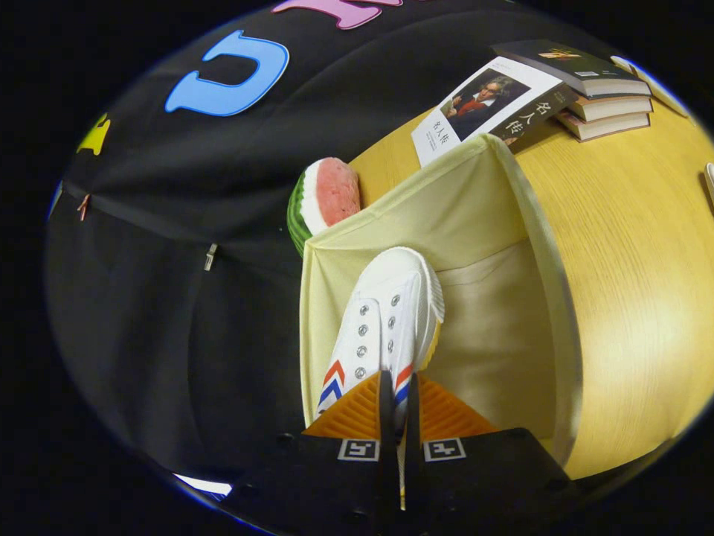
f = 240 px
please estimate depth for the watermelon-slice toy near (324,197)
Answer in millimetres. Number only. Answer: 389
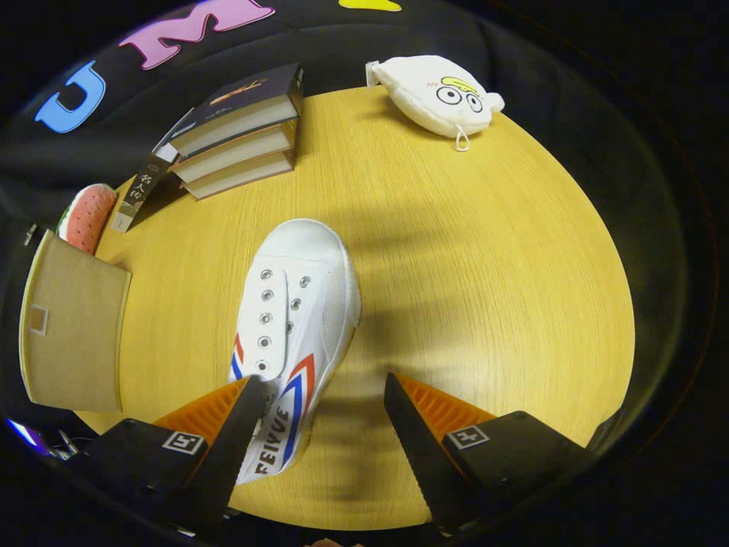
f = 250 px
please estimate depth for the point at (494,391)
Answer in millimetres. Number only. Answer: 166
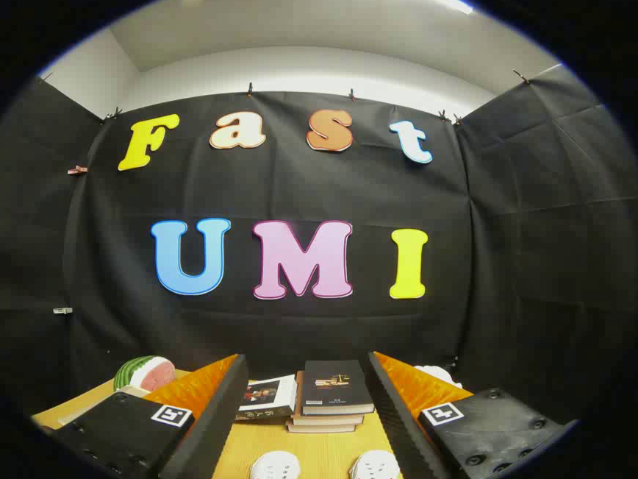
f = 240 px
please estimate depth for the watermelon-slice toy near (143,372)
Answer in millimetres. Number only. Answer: 426
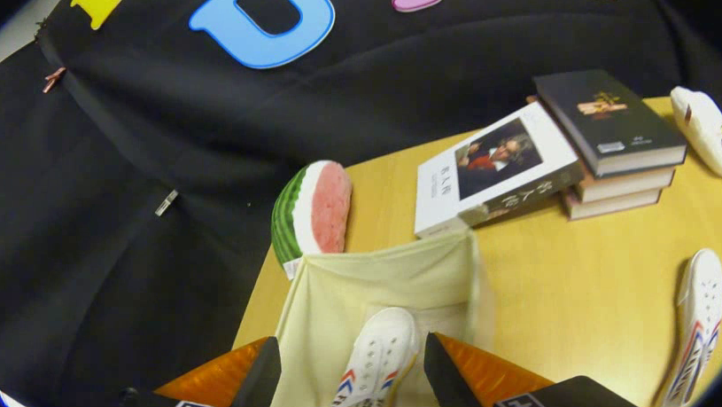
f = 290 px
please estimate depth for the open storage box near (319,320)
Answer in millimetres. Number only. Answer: 304
